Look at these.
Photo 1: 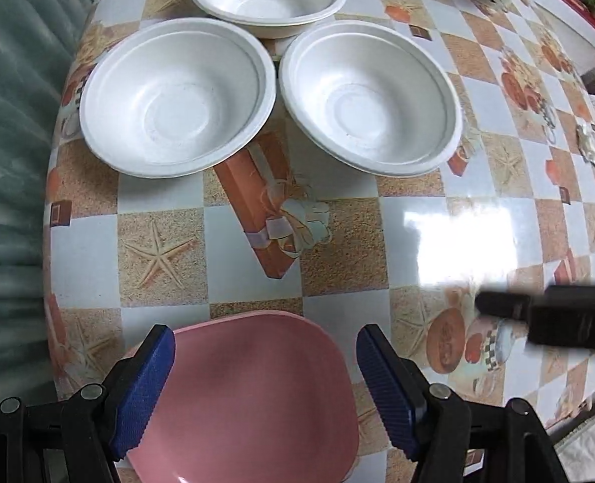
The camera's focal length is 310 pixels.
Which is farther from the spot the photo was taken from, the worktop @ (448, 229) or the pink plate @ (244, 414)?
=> the worktop
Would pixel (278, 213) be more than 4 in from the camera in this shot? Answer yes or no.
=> yes
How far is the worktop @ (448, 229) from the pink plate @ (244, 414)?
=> 8.1 in
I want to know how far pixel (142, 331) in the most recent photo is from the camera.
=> 7.4 in
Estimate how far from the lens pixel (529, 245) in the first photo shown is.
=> 9.5 in
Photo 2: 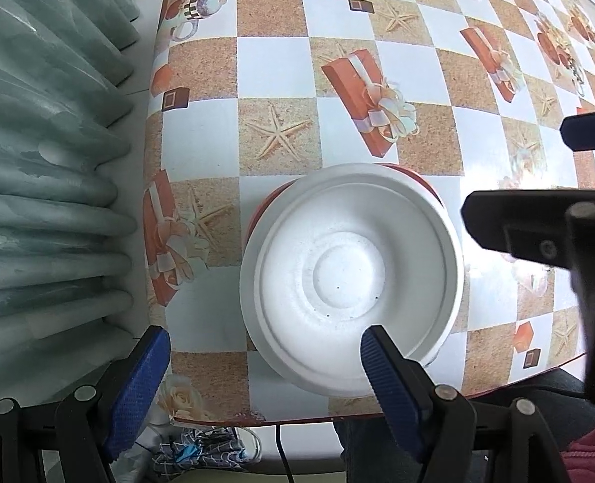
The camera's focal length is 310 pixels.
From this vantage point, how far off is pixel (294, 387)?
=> 10.3 in
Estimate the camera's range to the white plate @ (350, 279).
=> 9.7 in
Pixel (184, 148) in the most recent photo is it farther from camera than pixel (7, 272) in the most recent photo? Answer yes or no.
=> no
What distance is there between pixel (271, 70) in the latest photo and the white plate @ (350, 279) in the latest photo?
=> 8.4 in
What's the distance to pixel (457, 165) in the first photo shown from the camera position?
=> 9.4 in
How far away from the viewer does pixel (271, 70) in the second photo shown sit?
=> 10.8 in
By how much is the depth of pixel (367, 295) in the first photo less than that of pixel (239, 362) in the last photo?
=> 2.0 in
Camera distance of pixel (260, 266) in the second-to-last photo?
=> 8.0 in
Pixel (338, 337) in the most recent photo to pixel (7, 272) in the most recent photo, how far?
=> 24.8 in
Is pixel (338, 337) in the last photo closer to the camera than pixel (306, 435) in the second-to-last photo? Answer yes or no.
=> no
